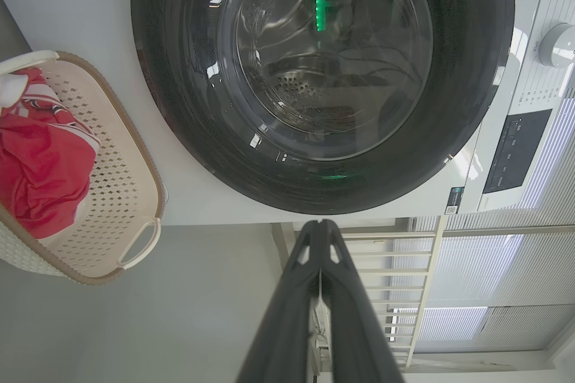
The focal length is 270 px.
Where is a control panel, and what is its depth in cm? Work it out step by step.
Location: (513, 150)
Edges: (500, 191), (529, 112)
Apparent size = √((529 - 500)² + (191 - 112)²) = 84 px
Real size ≈ 15.2 cm
Distance = focal length × real size / apparent size = 270 × 15.2 / 84 = 48.9 cm
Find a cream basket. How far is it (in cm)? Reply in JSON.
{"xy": [124, 173], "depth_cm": 50.3}
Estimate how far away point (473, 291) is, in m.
2.413
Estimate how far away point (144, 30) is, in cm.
34.6
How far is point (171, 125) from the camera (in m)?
0.422
